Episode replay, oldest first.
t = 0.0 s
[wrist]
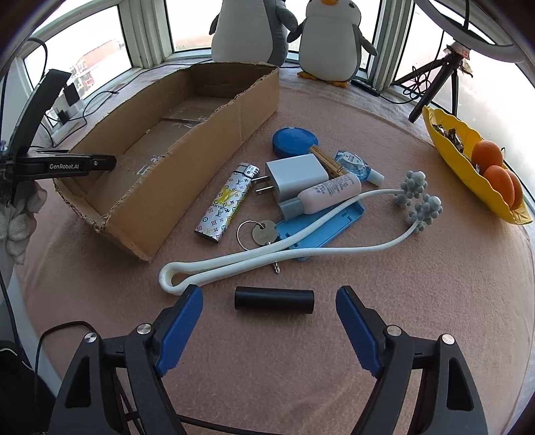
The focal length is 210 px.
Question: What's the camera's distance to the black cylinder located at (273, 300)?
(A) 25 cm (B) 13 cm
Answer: (B) 13 cm

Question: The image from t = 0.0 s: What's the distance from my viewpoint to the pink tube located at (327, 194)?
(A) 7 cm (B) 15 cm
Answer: (B) 15 cm

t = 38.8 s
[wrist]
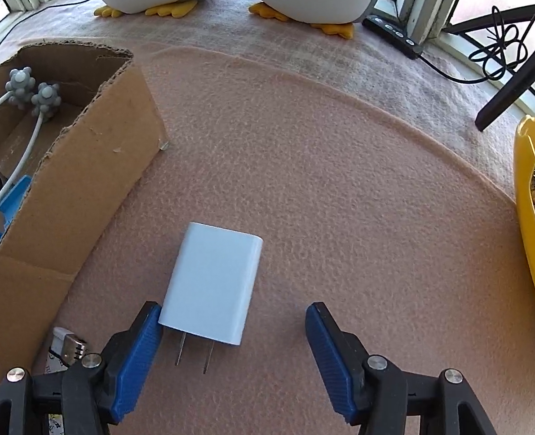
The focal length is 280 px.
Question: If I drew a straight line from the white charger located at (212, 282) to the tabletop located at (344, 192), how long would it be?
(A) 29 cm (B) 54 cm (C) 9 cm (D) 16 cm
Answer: (C) 9 cm

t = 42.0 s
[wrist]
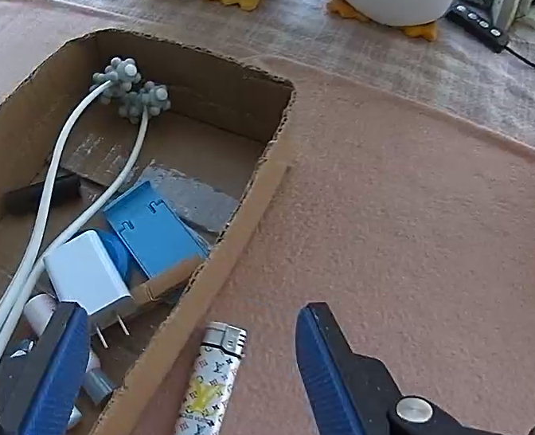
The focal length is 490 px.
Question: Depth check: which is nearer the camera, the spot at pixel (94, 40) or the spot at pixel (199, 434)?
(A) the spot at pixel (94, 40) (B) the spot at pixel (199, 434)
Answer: (B) the spot at pixel (199, 434)

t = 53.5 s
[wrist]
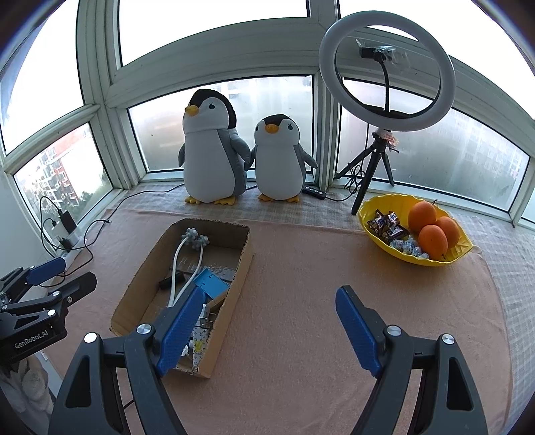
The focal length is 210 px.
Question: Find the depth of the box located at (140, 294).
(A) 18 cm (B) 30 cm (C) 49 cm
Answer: (B) 30 cm

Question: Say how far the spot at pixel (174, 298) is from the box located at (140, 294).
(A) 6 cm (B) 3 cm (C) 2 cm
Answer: (A) 6 cm

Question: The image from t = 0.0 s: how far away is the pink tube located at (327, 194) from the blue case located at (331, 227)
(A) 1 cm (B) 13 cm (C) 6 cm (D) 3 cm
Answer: (D) 3 cm

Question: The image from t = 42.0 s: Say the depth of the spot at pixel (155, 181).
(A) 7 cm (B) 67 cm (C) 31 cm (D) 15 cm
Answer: (C) 31 cm

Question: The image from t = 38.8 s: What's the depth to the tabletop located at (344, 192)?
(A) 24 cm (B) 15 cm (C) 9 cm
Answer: (B) 15 cm

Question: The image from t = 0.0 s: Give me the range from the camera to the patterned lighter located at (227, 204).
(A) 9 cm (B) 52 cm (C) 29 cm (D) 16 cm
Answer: (D) 16 cm

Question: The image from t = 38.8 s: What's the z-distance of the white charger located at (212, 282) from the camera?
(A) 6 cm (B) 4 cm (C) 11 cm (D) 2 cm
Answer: (C) 11 cm

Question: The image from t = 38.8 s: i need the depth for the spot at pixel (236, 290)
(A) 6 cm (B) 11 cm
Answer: (B) 11 cm

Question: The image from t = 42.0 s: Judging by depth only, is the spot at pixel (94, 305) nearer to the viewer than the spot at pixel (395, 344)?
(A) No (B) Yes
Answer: (B) Yes

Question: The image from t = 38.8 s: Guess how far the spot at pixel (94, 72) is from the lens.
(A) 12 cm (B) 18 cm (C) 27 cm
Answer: (A) 12 cm

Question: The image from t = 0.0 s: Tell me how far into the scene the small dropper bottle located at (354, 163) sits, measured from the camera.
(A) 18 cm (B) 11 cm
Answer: (A) 18 cm

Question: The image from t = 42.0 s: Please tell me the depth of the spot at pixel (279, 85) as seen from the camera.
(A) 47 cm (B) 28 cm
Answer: (B) 28 cm

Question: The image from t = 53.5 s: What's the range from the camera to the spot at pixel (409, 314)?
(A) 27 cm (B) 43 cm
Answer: (A) 27 cm

